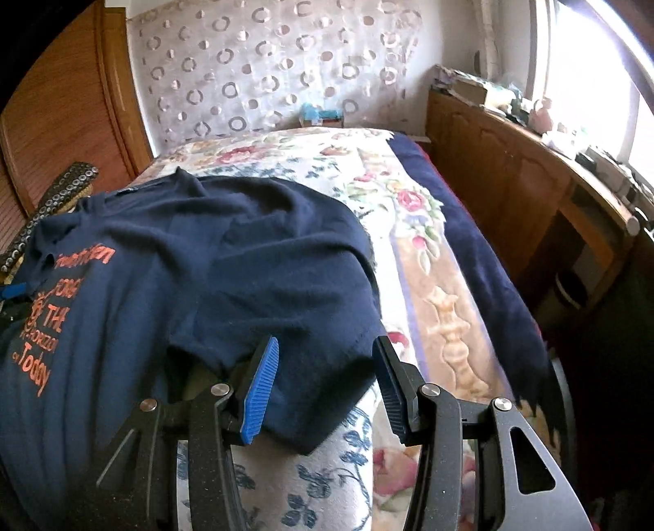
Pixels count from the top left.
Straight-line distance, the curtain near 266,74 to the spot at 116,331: 197.9 centimeters.
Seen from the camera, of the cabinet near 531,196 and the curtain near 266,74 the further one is the curtain.
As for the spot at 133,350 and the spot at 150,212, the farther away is the spot at 150,212.
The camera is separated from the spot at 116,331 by 11.4 centimeters.
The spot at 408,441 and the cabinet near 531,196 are 130.0 centimeters apart.
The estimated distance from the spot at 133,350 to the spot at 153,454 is 9.8 centimeters.
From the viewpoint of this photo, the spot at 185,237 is 17.7 centimeters away.
